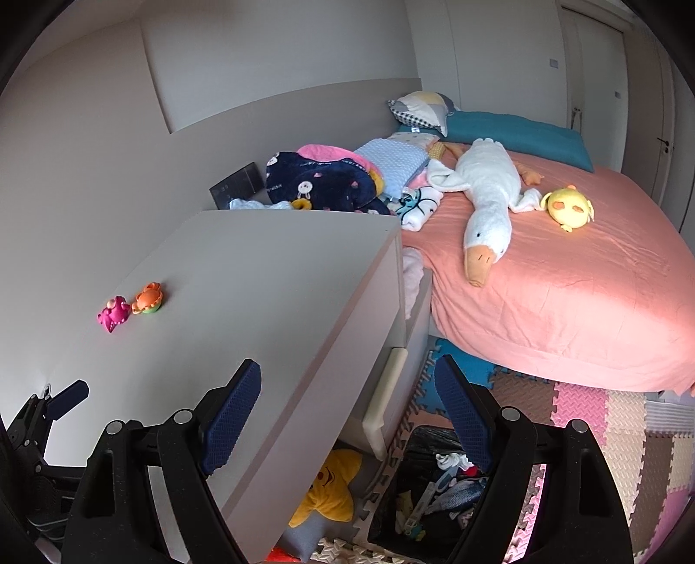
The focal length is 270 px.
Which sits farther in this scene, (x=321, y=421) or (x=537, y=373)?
(x=537, y=373)

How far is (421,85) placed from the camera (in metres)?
1.979

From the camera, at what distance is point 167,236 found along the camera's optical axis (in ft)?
1.654

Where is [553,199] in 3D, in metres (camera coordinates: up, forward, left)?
(0.343, 0.726, -0.762)

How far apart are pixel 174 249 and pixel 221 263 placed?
0.187 meters

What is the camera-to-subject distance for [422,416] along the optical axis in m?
0.846

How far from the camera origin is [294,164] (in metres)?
0.633

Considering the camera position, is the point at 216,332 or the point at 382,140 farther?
the point at 382,140

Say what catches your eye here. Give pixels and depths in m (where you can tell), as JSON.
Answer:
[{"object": "white goose plush", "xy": [487, 200], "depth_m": 0.723}, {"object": "yellow star plush", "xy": [330, 486], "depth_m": 0.654}, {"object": "navy blanket", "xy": [322, 182], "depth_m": 0.584}, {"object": "bed", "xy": [587, 282]}, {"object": "yellow chick plush", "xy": [569, 208], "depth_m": 0.663}, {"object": "trash bin", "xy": [439, 499], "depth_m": 0.581}]

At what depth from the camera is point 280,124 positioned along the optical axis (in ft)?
2.363

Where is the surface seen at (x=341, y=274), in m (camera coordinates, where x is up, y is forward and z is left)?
(0.019, 0.296, 0.007)

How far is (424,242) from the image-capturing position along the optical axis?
2.452 ft

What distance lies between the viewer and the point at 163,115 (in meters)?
0.393

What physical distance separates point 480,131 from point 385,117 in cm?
61.3

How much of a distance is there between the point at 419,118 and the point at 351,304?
5.404ft

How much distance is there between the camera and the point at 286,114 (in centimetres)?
72.4

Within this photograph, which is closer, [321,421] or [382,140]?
[321,421]

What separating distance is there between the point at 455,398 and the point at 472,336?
816 mm
